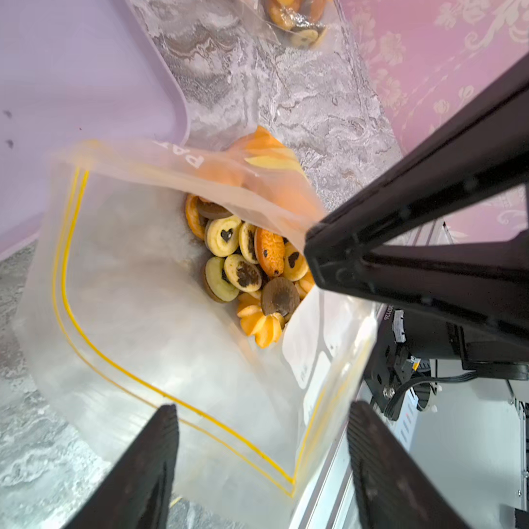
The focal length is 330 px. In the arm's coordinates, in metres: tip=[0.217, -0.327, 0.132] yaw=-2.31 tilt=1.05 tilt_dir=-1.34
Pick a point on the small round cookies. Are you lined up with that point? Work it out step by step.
Small round cookies: pixel (243, 269)
Spot straight below the gripper: (108, 386)
Gap right in the image ≈ 0.072 m
Gap up in the image ≈ 0.067 m
Image right, in the arm's axes = (cos(yaw), sin(yaw)) = (cos(-2.31), sin(-2.31)) = (-0.674, -0.739)
Image up, in the arm's axes = (-sin(yaw), cos(yaw)) = (0.739, -0.674)
Move = gap right · image right + gap up · image up = 0.072 · (-0.674, -0.739) + 0.067 · (0.739, -0.674) = (0.001, -0.098) m
New position = tip + move = (0.217, -0.327) + (0.001, -0.098) = (0.218, -0.425) m
Length of the move = √(0.001² + (-0.098)²) = 0.098 m
Lined up (within 0.02 m)? 0.098 ≥ 0.02, so no
